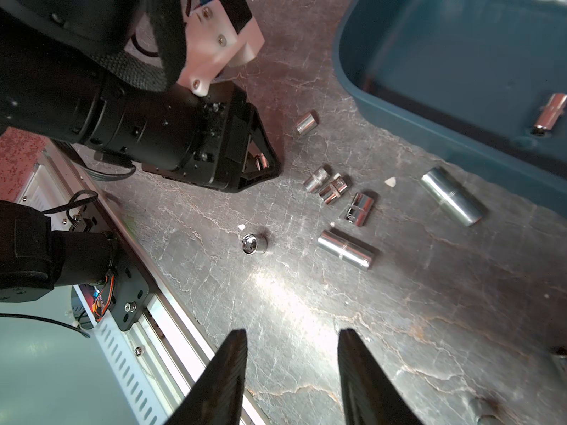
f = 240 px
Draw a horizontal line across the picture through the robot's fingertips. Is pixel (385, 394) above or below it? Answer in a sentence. In the picture, pixel (385, 394) is below the robot's fingertips.
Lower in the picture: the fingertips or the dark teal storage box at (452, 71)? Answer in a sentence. The fingertips are lower in the picture.
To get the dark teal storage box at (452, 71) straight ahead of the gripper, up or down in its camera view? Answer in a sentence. I'd say up.
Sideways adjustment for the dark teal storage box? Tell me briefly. Close to 14.0 centimetres to the right.
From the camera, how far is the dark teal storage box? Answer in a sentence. It's 20.5 centimetres away.
